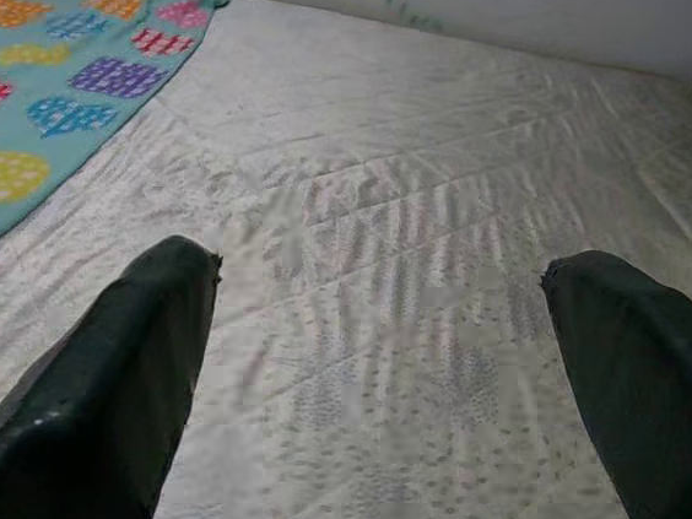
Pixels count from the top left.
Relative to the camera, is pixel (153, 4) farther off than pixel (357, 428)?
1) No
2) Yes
2
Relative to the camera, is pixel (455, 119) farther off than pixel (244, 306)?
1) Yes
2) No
1
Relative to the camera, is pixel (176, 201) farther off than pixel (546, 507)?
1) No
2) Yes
2
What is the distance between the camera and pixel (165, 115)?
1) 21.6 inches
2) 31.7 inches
2
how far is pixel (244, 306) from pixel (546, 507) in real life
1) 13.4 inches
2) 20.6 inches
1
